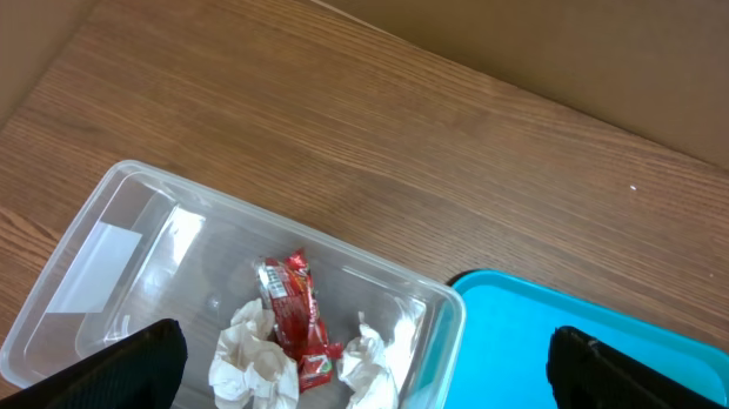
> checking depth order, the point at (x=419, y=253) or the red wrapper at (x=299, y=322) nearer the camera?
the red wrapper at (x=299, y=322)
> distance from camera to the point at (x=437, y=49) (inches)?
18.4 in
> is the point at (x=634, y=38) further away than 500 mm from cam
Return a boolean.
false
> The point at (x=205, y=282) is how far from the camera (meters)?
0.392 m
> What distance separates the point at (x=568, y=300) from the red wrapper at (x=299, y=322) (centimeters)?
26.8 cm
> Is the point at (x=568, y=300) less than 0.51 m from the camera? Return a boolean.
true
